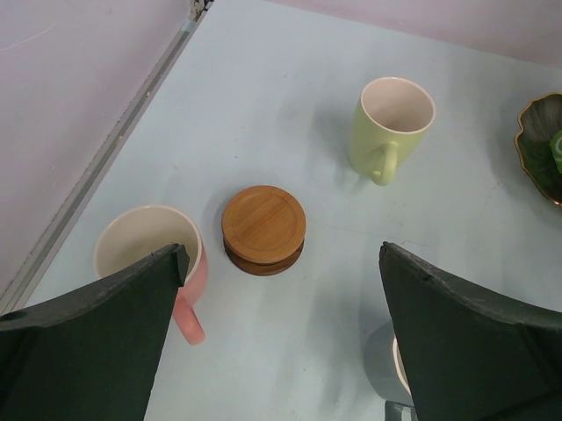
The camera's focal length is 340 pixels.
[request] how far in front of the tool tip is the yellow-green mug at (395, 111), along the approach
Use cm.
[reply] 27.1 cm.
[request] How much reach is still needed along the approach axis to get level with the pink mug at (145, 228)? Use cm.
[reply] About 10.0 cm.
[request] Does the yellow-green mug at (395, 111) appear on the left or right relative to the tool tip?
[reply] Pretty sure it's right.
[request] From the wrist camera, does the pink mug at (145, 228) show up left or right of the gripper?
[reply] Left.
